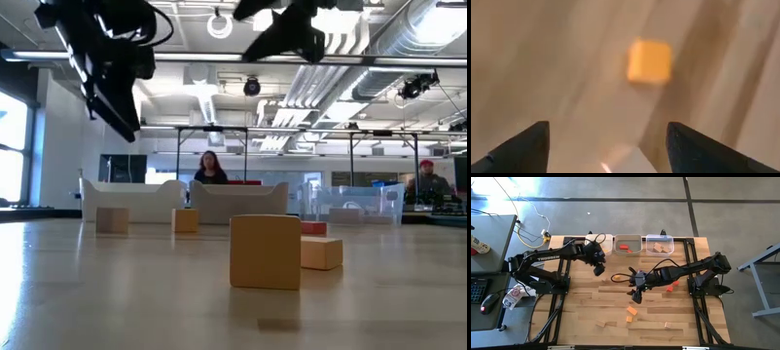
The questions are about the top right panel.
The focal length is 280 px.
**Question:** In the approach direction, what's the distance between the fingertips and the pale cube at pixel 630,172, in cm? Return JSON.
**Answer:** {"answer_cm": 7.9}

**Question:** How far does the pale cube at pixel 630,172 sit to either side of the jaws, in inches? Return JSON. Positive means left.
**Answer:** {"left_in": -0.9}

